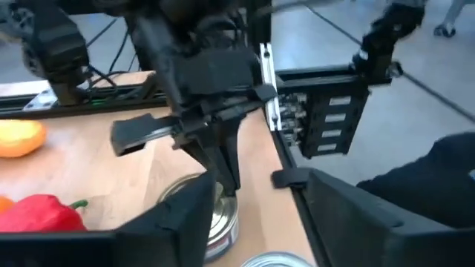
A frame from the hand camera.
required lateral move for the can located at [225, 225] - left
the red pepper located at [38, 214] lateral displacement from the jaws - left 19.5 centimetres
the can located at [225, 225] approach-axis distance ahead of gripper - 9.9 centimetres
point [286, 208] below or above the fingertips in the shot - below
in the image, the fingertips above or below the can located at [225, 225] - above
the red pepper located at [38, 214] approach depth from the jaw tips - 8.3 centimetres
